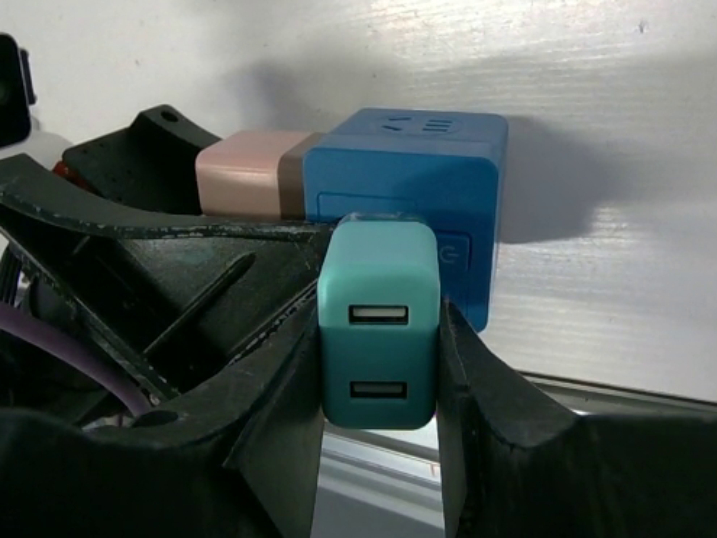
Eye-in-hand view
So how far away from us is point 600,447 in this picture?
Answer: That's 39 mm.
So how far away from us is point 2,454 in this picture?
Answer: That's 36 mm.
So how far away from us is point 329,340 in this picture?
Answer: That's 128 mm.
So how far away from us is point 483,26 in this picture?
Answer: That's 213 mm.
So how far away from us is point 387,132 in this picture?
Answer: That's 183 mm.
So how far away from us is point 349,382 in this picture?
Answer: That's 132 mm.
